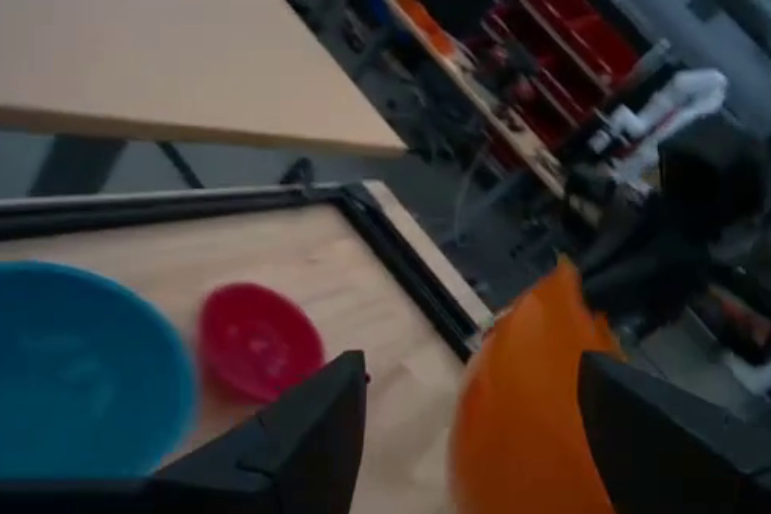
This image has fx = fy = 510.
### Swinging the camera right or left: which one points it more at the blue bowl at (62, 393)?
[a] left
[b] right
[a] left

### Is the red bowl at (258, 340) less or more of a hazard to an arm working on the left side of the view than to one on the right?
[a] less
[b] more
[b] more

